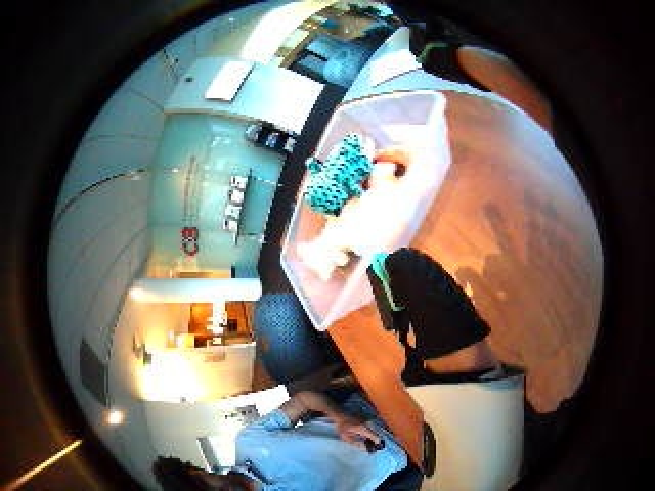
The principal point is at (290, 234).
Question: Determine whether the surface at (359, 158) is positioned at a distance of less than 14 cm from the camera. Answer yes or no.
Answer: No.

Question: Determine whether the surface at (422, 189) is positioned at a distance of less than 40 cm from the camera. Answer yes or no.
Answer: Yes.

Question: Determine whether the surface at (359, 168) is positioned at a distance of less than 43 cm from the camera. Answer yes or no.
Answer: Yes.

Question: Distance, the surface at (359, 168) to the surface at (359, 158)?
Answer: Best guess: 2.0 cm.

